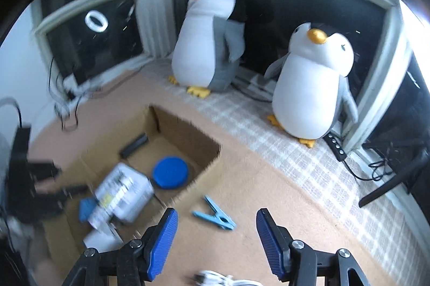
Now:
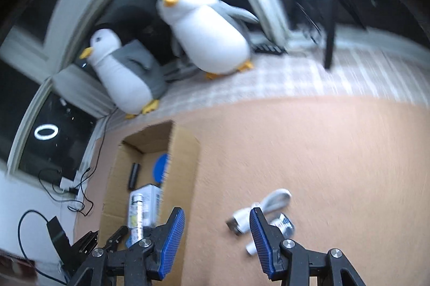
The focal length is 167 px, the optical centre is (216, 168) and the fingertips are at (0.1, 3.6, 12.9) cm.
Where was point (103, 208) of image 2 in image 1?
[84, 153]
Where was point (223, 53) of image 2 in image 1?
[306, 121]
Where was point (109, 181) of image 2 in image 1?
[109, 131]
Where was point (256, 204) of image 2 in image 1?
[230, 275]
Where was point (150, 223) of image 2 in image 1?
[123, 217]
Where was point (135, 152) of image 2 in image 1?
[153, 124]
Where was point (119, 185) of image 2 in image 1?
[115, 144]
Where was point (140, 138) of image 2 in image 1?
[171, 121]
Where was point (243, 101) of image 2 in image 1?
[283, 173]
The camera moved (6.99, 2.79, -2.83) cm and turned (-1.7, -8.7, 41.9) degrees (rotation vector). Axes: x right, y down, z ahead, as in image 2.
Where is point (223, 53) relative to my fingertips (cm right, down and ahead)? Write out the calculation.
Same point in image 1: (306, 121)
Lens distortion: large, but it mostly cancels out here
With the camera's turn undone = (306, 121) rotated by (1.7, 8.7, -41.9) degrees = (277, 50)
Disparity in x = 277 - 223 = 54 px
Pixels from centre = 277 - 216 = 61 px
Depth = (focal length · move right - pixels from centre · move ahead) / disparity = (167 · 6.99 - 61 · (-2.83)) / 54 = (1167.33 - (-172.63)) / 54 = 1339.96 / 54 = 24.8 cm
Right of the camera ≈ 1.3 cm
Down from the camera ≈ -20.7 cm
Offset = (right, down, depth) - fingertips = (1.3, -20.7, 24.8) - (0.1, 3.6, 12.9) = (1.2, -24.3, 11.9) cm
Between the fingers? no
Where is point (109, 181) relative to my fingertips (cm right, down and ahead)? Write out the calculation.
Same point in image 1: (109, 131)
Lens distortion: too large to triangulate
Depth ≈ 26.9 cm
Right of the camera ≈ -20.2 cm
Down from the camera ≈ 2.4 cm
Offset = (right, down, depth) - fingertips = (-20.2, 2.4, 26.9) - (0.1, 3.6, 12.9) = (-20.3, -1.2, 14.0) cm
Between the fingers? no
